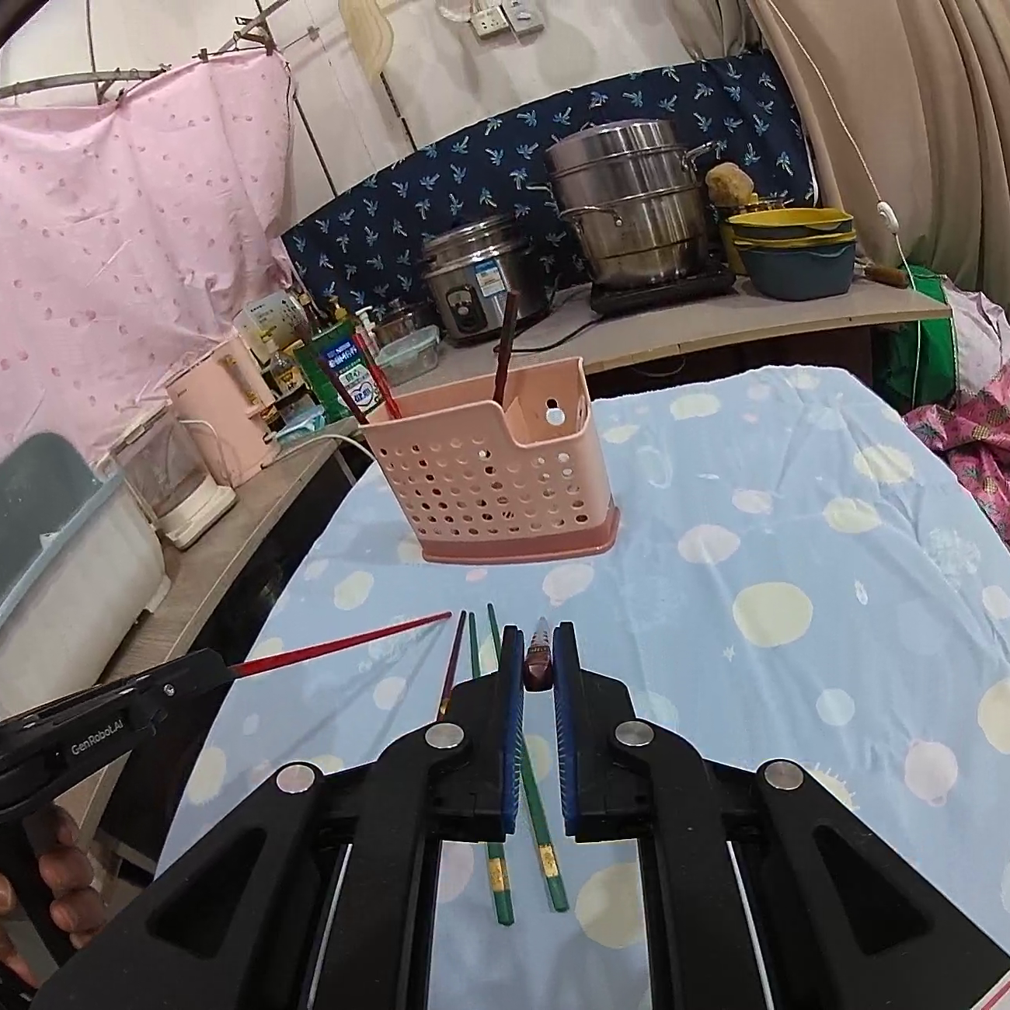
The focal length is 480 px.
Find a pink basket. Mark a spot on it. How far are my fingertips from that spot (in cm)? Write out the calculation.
Where the fingertips would meet: at (544, 655), depth ≈ 12.9 cm
Pink basket: at (487, 482), depth ≈ 36.8 cm
Forward = object depth − fingertip depth = 36.8 − 12.9 = 23.9 cm
Right of the fingertips ≈ -4.2 cm
Down from the fingertips ≈ -6.8 cm
Straight-line distance = √(forward² + right² + down²) = √(23.9² + (-4.2)² + (-6.8)²) = 25.2 cm
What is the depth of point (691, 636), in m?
0.291
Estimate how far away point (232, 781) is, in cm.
29.7
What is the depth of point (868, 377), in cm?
71.1
